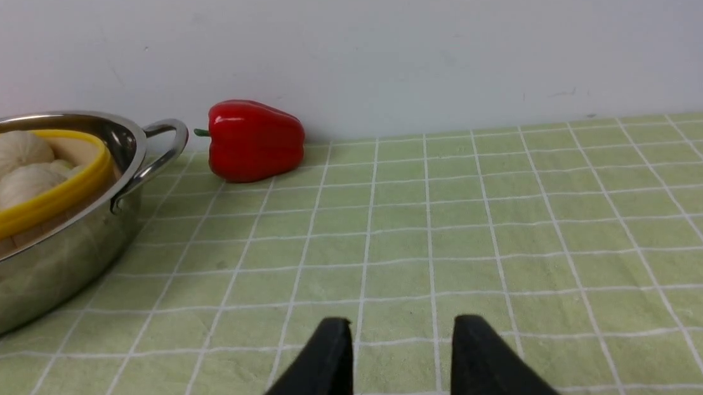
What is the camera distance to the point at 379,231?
432 millimetres

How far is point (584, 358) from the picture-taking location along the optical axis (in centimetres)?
29.8

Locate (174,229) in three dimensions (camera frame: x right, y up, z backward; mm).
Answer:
(-143, -26, -476)

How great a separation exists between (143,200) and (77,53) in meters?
0.157

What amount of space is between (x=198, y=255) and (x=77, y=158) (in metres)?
0.128

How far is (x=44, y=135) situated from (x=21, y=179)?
10.2cm

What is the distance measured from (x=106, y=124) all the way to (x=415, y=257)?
0.282m

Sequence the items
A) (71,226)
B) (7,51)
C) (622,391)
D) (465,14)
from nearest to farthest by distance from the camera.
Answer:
(622,391) → (71,226) → (465,14) → (7,51)

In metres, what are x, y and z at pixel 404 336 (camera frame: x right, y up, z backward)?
(0.031, -0.081, -0.332)

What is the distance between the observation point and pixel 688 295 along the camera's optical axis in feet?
1.063

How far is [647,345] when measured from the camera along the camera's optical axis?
299 mm

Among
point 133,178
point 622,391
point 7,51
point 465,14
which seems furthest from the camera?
point 7,51

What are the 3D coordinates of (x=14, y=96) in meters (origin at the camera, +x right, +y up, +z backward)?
(-0.331, 0.100, -0.589)

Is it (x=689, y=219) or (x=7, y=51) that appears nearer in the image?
(x=689, y=219)

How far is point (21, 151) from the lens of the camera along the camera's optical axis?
1.522 feet

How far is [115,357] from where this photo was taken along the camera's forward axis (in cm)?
35.4

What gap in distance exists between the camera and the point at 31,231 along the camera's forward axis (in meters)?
0.366

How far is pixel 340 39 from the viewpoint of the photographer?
52.1 cm

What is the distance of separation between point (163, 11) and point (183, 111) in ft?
0.322

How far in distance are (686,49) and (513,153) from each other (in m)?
0.175

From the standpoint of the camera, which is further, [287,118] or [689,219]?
[287,118]

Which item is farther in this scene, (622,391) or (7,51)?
(7,51)

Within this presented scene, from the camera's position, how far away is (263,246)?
17.15 inches
